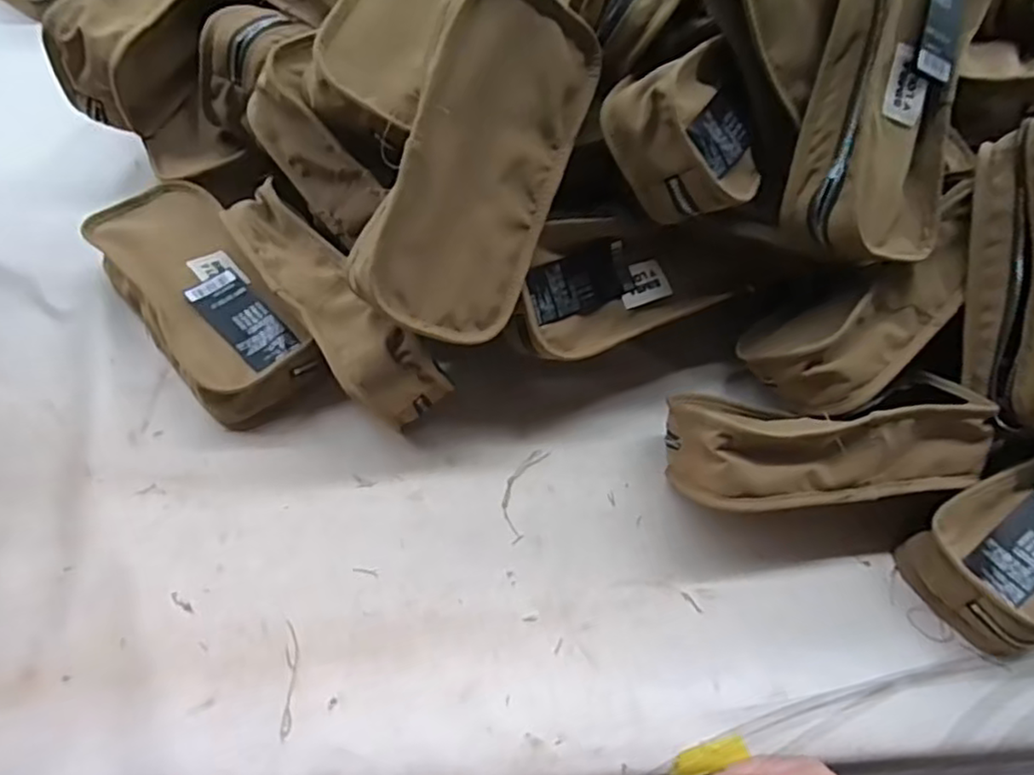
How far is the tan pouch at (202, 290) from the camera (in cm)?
46.9
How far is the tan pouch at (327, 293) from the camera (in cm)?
45.1
